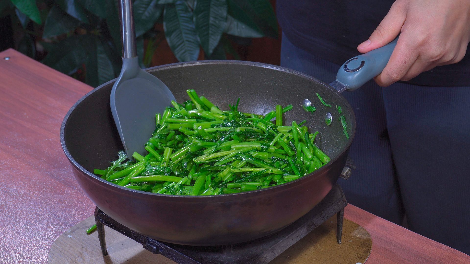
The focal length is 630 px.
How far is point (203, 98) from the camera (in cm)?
73.6
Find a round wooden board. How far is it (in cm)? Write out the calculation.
Location: (135, 251)
Edge pixels: (51, 249), (370, 246)
Apparent size = √((370 - 51)² + (249 - 246)²) = 319 px
True size ≈ 33.4 cm
Depth = focal length · true size / apparent size = 630 · 33.4 / 319 = 66.0 cm
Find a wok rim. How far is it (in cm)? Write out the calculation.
Location: (219, 196)
Edge pixels: (64, 151), (355, 125)
Apparent size = √((355 - 64)² + (151 - 125)²) = 292 px
True size ≈ 25.1 cm
Depth = focal length · true size / apparent size = 630 · 25.1 / 292 = 54.2 cm
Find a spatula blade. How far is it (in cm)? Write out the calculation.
Location: (137, 109)
Edge pixels: (129, 156), (145, 71)
Apparent size = √((145 - 129)² + (156 - 71)²) = 86 px
True size ≈ 9.6 cm
Depth = focal length · true size / apparent size = 630 · 9.6 / 86 = 70.3 cm
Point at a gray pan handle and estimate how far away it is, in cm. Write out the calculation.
Location: (364, 66)
Edge pixels: (340, 82), (397, 39)
Apparent size = √((397 - 340)² + (82 - 39)²) = 71 px
True size ≈ 7.5 cm
Depth = focal length · true size / apparent size = 630 · 7.5 / 71 = 66.5 cm
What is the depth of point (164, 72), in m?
0.74
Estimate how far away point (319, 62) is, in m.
0.87
